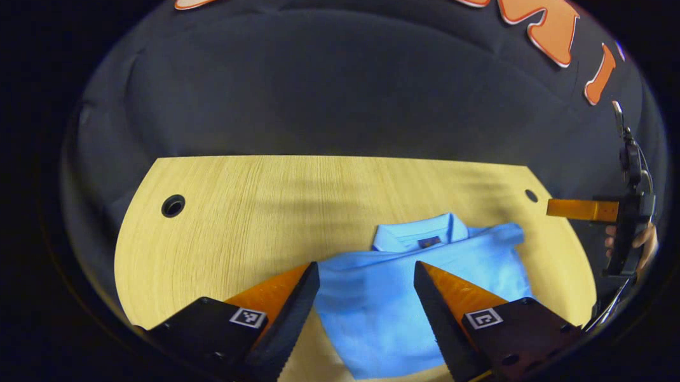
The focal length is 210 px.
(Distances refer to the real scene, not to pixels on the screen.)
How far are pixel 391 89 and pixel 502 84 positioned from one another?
0.202 meters

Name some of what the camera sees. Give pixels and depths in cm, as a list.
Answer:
- light blue polo shirt (398, 292): 22.8 cm
- wooden table (245, 216): 31.2 cm

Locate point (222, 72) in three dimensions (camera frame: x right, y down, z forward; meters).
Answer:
(-0.181, -0.190, 0.211)

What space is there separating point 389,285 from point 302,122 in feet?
1.010

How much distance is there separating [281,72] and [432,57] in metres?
0.208

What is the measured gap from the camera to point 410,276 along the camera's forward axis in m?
0.244

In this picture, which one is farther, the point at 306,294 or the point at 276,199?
the point at 276,199

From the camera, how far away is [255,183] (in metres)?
0.366

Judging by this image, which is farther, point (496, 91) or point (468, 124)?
point (468, 124)

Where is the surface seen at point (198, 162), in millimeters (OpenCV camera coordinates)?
(-335, -71, 389)

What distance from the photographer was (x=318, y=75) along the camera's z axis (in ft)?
0.762

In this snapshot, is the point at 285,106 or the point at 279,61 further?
the point at 285,106

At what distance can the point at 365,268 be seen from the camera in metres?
0.248

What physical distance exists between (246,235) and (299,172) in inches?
6.90

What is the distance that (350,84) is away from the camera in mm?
248

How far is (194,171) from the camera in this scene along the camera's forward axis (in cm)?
36.9

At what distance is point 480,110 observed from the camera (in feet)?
0.892

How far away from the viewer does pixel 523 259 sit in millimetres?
260
